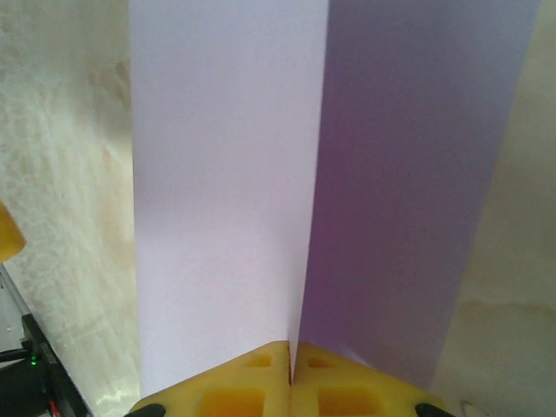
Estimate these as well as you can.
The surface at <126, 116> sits 17.4 cm from the camera.
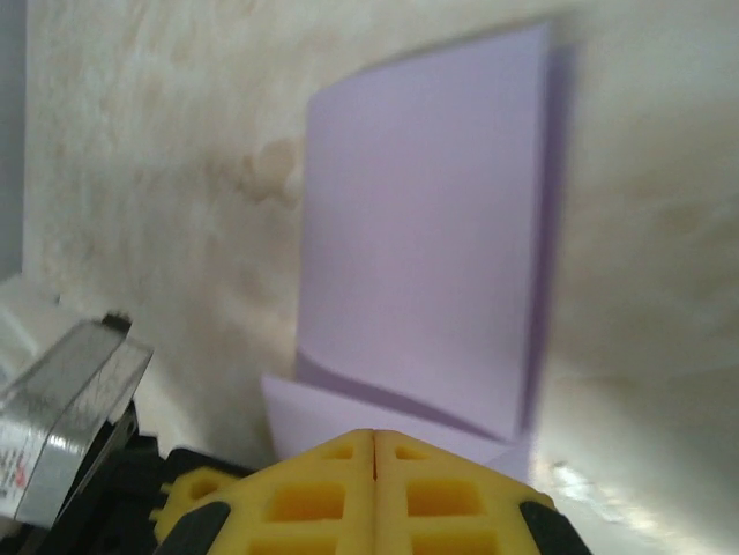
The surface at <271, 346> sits 19.9 cm from the camera.
